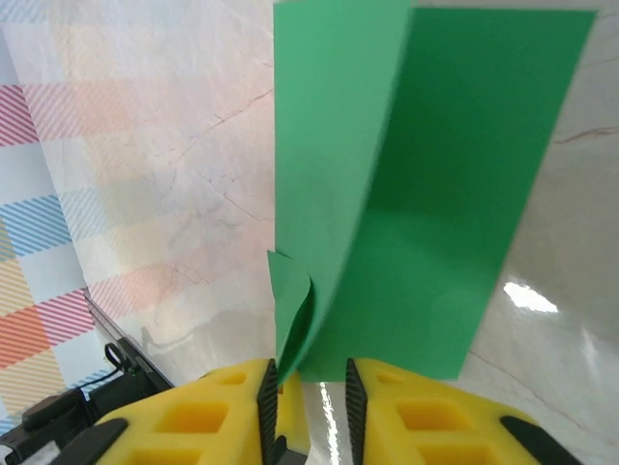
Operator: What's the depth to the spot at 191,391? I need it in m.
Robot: It's 0.072m away.
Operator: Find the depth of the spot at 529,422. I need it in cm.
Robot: 6.0cm from the camera.
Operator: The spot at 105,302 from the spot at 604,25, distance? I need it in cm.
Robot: I get 61.8cm.
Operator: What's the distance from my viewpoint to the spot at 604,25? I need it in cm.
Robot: Somewhere near 7.4cm.
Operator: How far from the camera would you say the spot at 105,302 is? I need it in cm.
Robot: That's 56.0cm.
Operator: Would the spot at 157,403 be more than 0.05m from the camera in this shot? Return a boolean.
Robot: true
